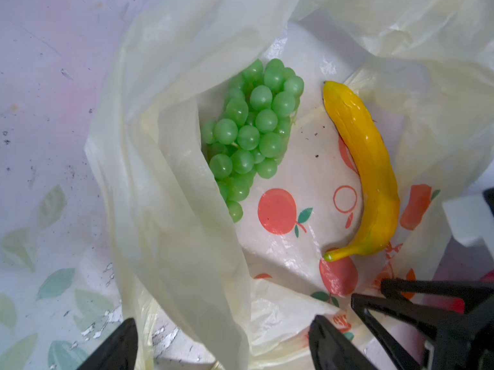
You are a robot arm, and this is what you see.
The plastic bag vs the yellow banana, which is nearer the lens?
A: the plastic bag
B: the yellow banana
A
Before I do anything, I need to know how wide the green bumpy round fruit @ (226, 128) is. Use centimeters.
2 cm
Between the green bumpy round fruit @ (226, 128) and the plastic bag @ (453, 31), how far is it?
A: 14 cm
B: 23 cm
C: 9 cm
A
